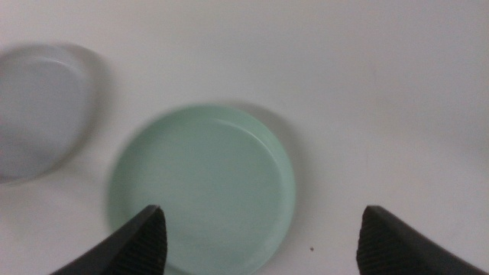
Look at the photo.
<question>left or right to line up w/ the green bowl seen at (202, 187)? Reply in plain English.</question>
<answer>It's left for the green bowl seen at (202, 187).</answer>
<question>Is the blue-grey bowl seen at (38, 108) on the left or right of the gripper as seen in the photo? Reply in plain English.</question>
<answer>Left!</answer>
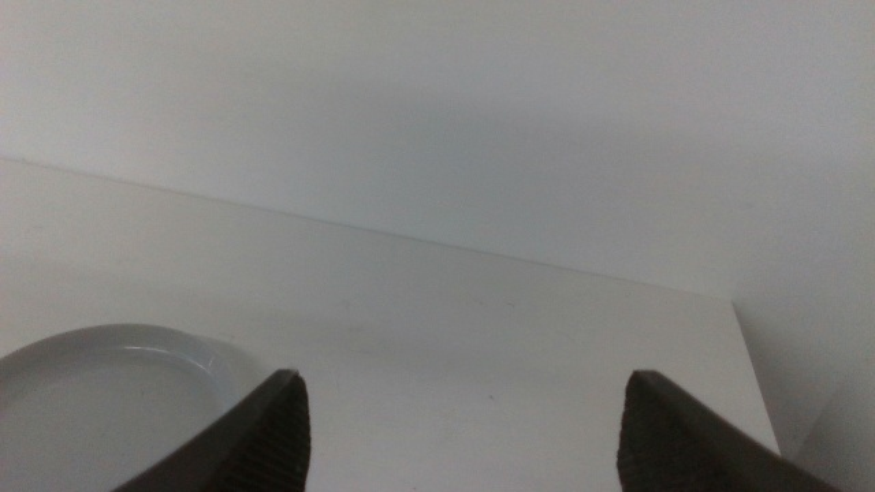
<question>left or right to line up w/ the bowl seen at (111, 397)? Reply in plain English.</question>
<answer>It's left for the bowl seen at (111, 397).</answer>
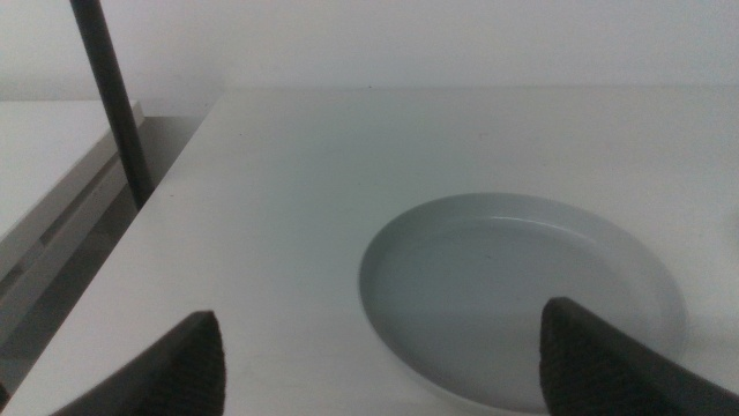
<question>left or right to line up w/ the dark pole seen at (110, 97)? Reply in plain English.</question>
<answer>It's left for the dark pole seen at (110, 97).</answer>
